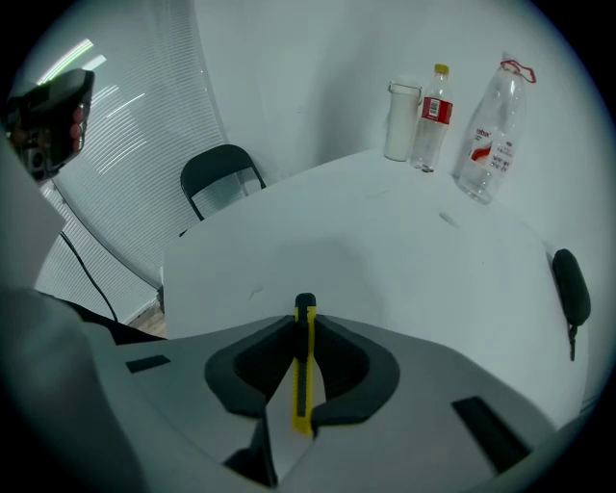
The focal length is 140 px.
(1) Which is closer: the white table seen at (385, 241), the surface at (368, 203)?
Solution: white table seen at (385, 241)
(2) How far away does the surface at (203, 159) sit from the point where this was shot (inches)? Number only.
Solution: 27.1
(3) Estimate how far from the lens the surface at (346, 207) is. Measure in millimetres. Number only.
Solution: 214
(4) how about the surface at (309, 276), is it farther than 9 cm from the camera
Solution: Yes
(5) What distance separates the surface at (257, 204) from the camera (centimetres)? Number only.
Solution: 24.2
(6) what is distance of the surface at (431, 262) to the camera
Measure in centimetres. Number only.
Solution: 13.8
